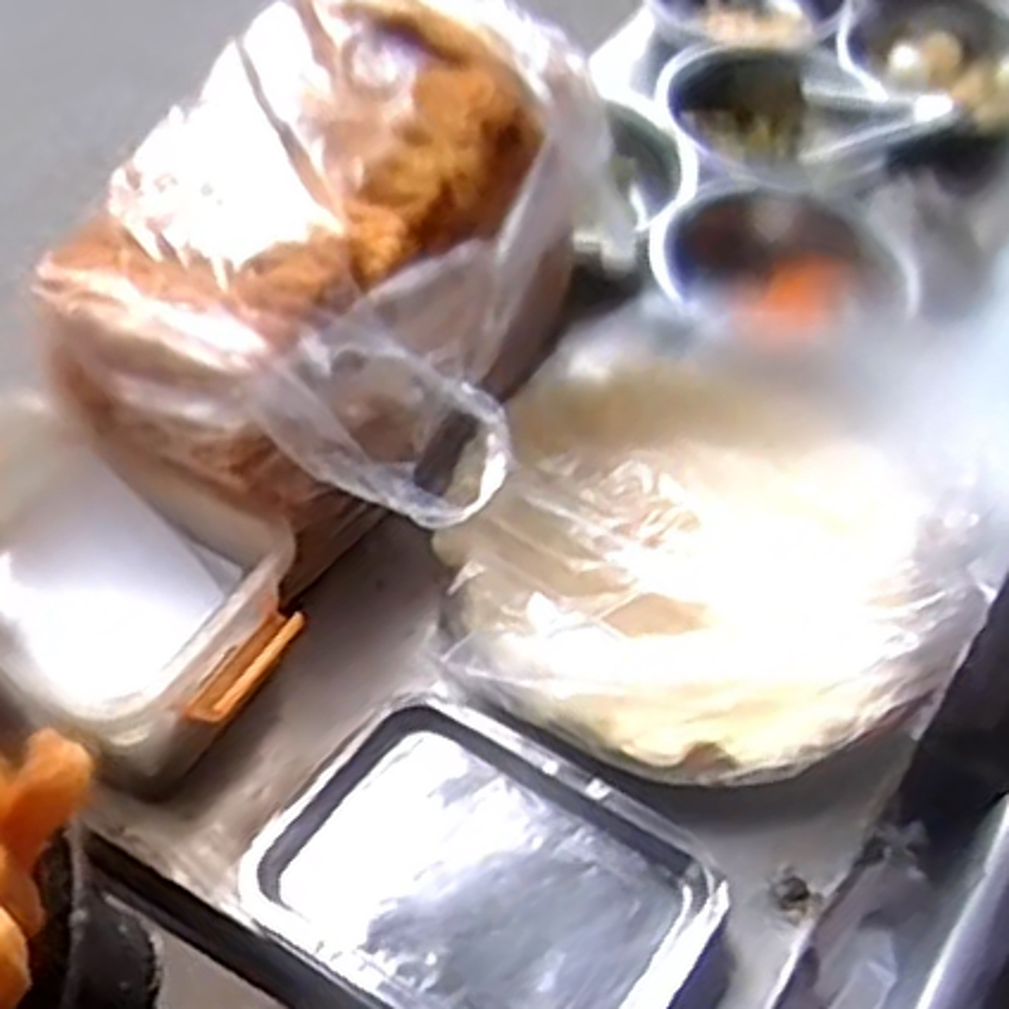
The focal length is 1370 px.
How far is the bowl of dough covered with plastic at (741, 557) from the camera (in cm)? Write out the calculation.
Endpoints: (433, 550), (979, 554)
Actual size ~ 38.5 cm
Apparent size = sqrt((979 - 433)**2 + (554 - 550)**2) = 546 px
Distance from the camera = focal length * actual size / apparent size = 1370 * 38.5 / 546 = 96.6 cm
